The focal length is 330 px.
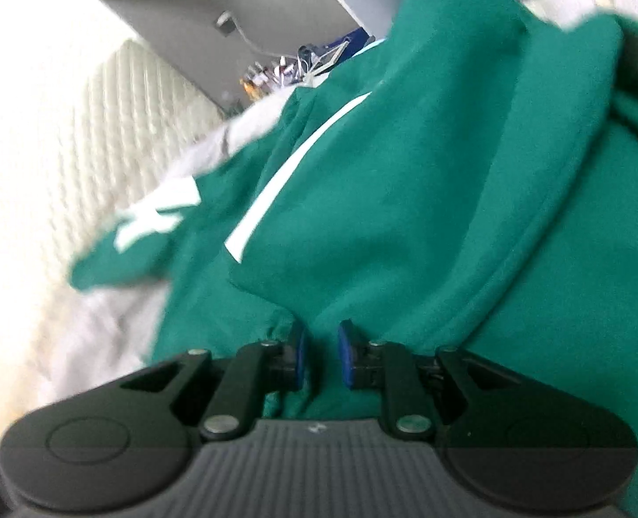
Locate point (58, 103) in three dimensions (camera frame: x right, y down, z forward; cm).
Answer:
(-80.1, -47.6, 68.2)

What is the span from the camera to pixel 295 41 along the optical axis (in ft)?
3.659

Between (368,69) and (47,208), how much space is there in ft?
2.975

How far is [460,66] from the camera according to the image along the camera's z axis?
149 millimetres

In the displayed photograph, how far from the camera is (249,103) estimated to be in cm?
117.2

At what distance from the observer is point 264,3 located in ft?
3.249

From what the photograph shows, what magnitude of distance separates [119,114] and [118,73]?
163mm

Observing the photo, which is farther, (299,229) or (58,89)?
(58,89)

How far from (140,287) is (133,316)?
0.056 meters

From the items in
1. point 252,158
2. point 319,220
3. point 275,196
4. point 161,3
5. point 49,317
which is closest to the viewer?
point 319,220

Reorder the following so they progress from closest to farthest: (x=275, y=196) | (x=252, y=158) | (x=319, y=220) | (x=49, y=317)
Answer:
(x=319, y=220)
(x=275, y=196)
(x=252, y=158)
(x=49, y=317)

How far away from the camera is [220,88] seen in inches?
42.91

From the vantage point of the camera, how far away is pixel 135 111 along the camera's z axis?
0.842 metres

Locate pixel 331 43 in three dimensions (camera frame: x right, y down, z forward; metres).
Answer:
(0.050, -0.825, 1.056)

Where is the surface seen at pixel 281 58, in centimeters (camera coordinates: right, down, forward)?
(-15.8, -83.6, 117.5)

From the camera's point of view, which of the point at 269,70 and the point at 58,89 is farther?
the point at 269,70

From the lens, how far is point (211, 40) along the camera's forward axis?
1054 millimetres

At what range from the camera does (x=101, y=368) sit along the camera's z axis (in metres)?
0.461

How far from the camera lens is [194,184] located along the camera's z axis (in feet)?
1.865

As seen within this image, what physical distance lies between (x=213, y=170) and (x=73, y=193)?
0.554 metres

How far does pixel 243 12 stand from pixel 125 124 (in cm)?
71.1

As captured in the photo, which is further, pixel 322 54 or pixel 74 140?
pixel 322 54

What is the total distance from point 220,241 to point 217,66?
103.7cm
